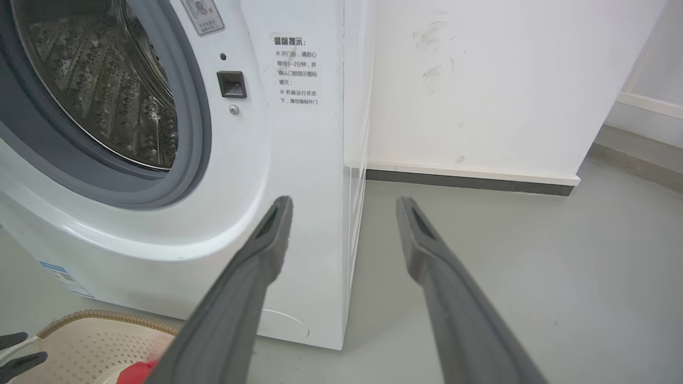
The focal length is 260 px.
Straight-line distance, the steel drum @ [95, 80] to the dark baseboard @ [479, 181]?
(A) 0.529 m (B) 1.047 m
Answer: B
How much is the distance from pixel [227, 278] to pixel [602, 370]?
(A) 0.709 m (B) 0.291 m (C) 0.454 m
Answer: A
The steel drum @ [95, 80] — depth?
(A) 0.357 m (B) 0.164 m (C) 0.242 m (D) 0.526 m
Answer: D
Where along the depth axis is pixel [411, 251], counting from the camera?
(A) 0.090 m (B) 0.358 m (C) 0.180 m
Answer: A
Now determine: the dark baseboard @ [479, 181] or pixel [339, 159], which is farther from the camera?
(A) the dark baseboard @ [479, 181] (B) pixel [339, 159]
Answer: A
